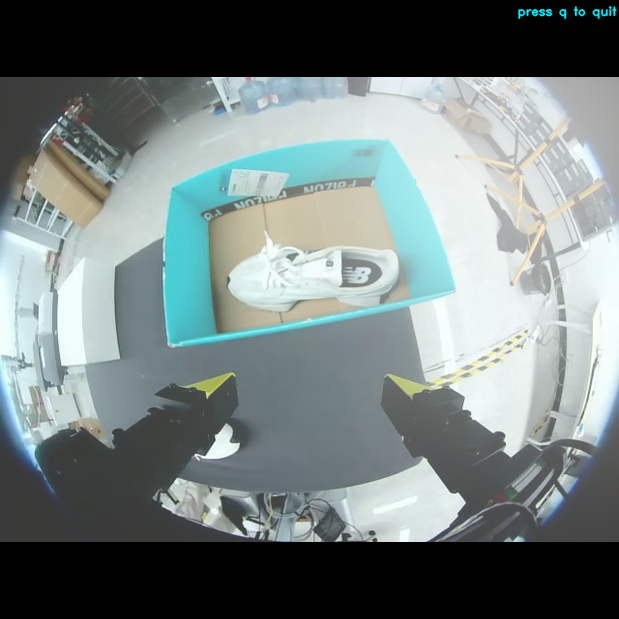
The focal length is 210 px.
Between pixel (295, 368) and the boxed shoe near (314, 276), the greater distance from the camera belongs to pixel (295, 368).
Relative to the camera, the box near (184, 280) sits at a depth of 30cm.
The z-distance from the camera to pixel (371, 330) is 37cm.
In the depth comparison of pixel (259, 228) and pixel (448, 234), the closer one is pixel (259, 228).
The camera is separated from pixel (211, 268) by 40cm.
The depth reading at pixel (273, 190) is 37cm.
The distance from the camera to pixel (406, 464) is 33cm.
